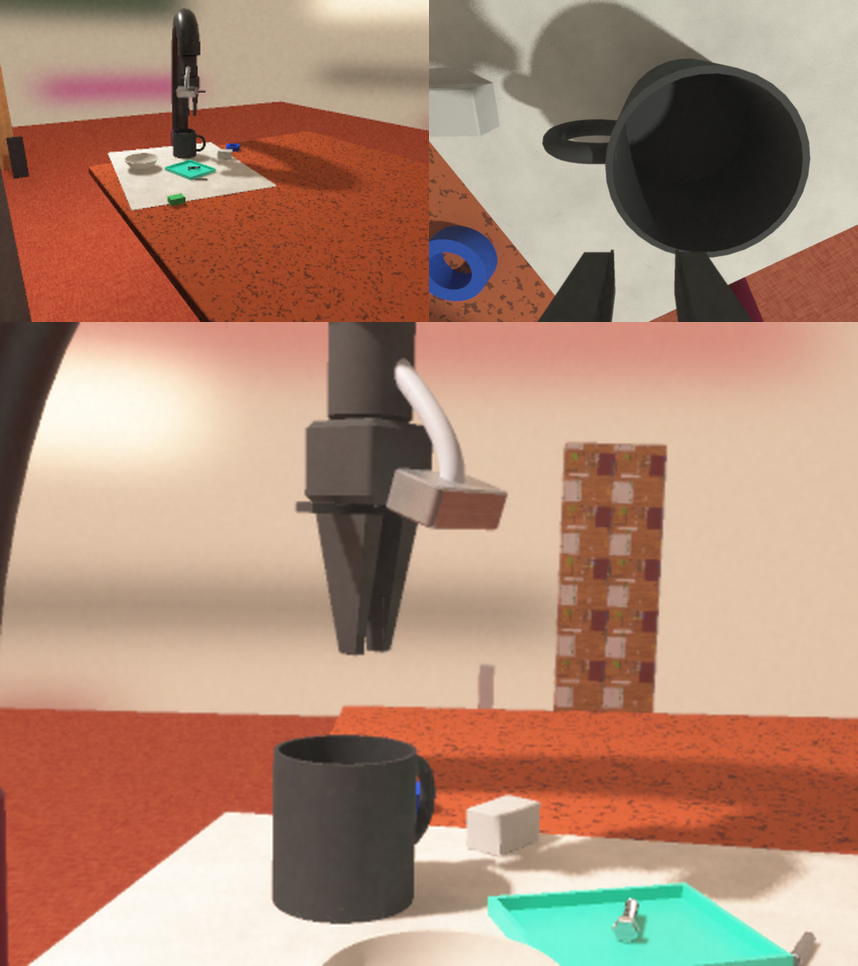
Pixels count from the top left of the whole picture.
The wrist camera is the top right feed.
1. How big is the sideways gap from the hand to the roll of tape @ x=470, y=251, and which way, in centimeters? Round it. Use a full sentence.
The left-right offset of the roll of tape @ x=470, y=251 with respect to the end effector is 12 centimeters to the left.
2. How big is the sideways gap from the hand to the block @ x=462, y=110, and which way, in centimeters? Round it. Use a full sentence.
The left-right offset of the block @ x=462, y=110 with respect to the end effector is 11 centimeters to the left.
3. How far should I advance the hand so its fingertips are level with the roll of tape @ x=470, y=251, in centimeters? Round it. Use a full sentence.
Along where the gripper points, the separation between its tips and the roll of tape @ x=470, y=251 is 13 centimeters.
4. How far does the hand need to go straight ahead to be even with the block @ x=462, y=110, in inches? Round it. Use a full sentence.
Along the gripper's pointing direction, the block @ x=462, y=110 lies ahead of the fingertips by 5 inches.
